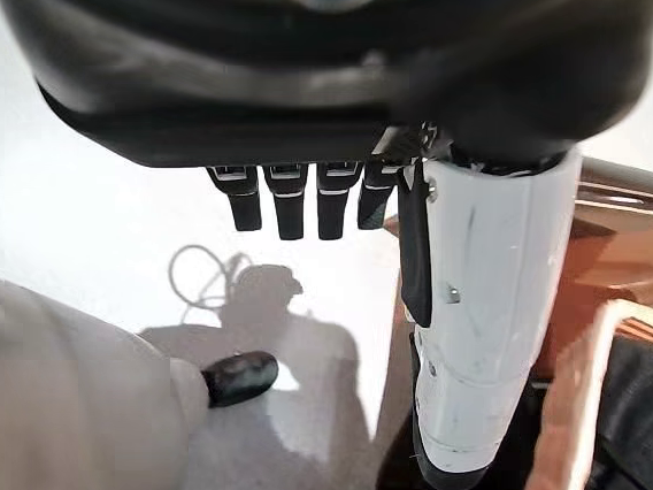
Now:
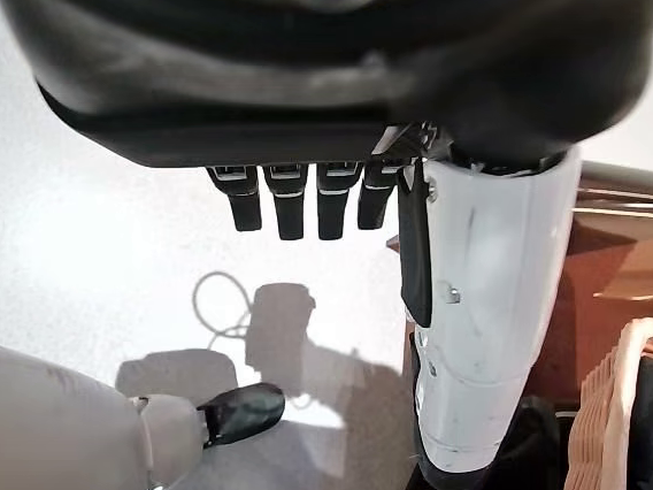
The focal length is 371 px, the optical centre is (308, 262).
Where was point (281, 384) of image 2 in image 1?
[274, 353]
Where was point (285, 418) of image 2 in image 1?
[276, 386]
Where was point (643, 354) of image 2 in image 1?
[616, 333]
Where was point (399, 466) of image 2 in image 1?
[383, 432]
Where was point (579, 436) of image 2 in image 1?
[552, 403]
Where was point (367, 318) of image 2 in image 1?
[360, 294]
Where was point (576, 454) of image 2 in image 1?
[549, 418]
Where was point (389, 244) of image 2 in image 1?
[384, 224]
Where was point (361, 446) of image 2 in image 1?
[349, 413]
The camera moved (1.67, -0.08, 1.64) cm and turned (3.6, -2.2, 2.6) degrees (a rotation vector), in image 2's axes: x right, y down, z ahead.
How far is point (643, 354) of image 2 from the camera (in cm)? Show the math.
Match in image 1: (616, 333)
Lens distortion: small
With the camera's turn undone = (616, 333) rotated by (-3.6, 2.2, -2.6) degrees = (649, 345)
Parallax in y = 345 − 354 = -9 px, too small to triangulate
Depth ≈ 19.3 cm
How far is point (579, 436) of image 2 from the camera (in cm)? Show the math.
Match in image 1: (552, 403)
Lens distortion: small
With the camera's turn undone = (552, 403) rotated by (-3.6, 2.2, -2.6) degrees = (587, 422)
Parallax in y = 422 − 436 = -14 px
Pixels from centre = 422 − 262 = 160 px
Depth = (focal length × move down − pixels from centre × move ahead) ÷ parallax = (371 × (-0.08) − 160 × 1.64) ÷ (-14) = (-29.68 − 262.4) ÷ (-14) = -292.08 ÷ (-14) = 20.9 cm
